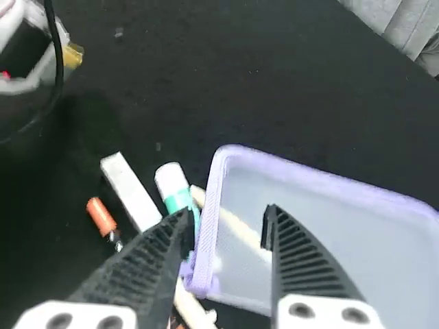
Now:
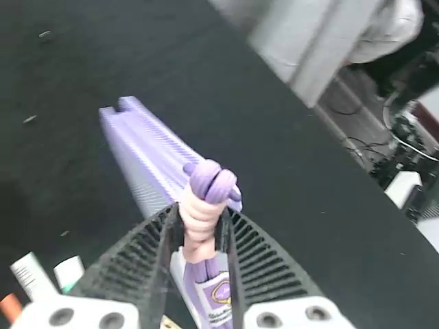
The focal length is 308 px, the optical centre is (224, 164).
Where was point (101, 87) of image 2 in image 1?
out of view
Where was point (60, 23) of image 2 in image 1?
out of view
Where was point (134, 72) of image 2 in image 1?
out of view
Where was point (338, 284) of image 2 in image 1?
out of view
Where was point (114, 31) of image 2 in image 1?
out of view
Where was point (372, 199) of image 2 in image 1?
out of view
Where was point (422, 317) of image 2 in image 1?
out of view
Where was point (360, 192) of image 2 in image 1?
out of view
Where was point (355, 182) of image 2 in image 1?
out of view
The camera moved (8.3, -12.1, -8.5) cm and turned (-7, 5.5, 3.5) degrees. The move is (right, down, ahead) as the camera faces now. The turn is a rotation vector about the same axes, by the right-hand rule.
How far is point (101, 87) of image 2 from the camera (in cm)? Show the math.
Same point in image 1: out of view, so can't triangulate
Depth by eye ≈ 37.4 cm
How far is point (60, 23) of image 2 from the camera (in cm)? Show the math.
Same point in image 1: out of view, so can't triangulate
Depth by eye ≈ 38.8 cm
